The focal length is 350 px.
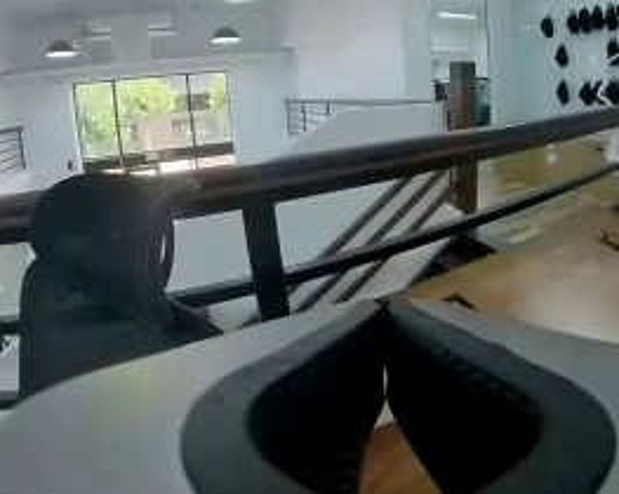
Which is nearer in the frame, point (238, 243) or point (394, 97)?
point (238, 243)

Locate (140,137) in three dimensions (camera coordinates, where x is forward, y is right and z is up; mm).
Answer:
(5551, -2840, 1642)

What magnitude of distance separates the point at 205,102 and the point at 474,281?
5.829m

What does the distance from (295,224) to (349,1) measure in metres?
3.017

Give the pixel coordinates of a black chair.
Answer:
(95, 278)

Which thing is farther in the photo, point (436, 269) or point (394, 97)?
point (394, 97)

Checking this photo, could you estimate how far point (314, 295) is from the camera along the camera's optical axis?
2.060 meters

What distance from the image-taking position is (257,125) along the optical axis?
5.936 metres

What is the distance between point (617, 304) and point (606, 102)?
336.5 centimetres

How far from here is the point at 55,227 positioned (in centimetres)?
52.4

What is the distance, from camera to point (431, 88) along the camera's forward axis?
120.74 inches

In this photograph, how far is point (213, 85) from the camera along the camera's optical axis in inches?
214.70

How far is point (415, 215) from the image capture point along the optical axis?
2.374 m

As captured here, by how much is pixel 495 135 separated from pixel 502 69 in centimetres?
353.9

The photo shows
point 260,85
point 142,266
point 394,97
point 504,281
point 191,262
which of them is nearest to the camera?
point 142,266

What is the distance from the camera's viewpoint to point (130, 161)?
567.6 cm

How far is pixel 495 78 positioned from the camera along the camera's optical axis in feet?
10.969

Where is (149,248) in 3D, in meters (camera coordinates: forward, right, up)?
(0.391, -0.173, -0.007)
